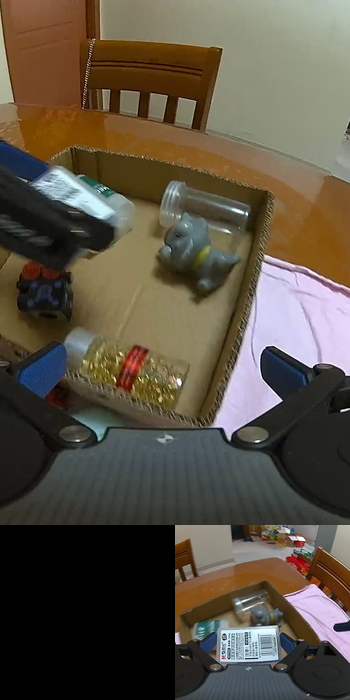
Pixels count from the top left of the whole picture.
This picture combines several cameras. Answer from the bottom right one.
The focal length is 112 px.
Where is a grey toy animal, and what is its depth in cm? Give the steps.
Location: (264, 617)
Endpoints: (250, 615), (282, 616)
Size in pixels = √((282 - 250)² + (616 - 615)²) = 32 px
Actual size ≈ 7.1 cm
Distance from the camera = focal length × actual size / size in pixels = 112 × 7.1 / 32 = 24.8 cm
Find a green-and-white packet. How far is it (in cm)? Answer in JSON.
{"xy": [207, 626], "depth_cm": 22.7}
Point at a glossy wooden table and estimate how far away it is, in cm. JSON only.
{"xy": [197, 584], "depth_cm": 40.9}
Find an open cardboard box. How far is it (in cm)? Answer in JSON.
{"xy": [294, 610], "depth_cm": 23.2}
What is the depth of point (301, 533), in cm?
325.8
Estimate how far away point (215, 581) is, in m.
0.416
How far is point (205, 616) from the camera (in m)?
0.275
